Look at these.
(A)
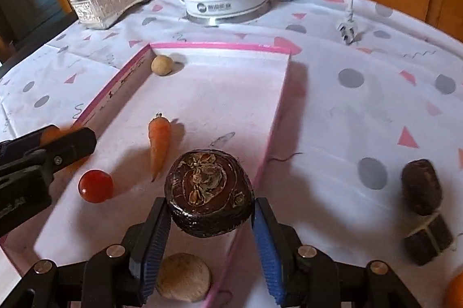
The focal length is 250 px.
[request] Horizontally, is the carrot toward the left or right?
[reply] left
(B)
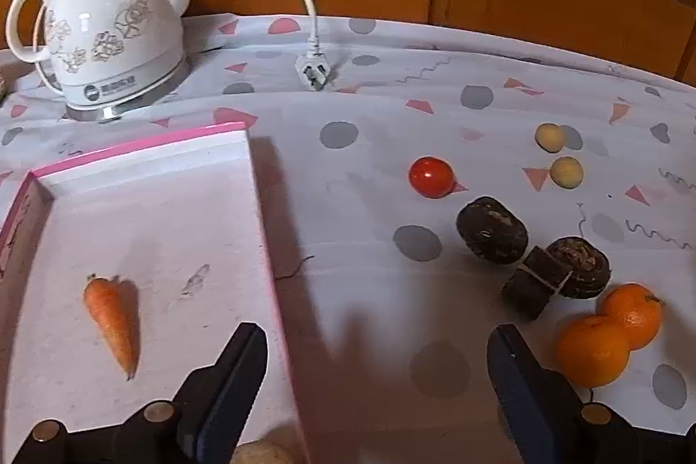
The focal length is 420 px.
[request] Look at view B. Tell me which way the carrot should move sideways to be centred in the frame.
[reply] right
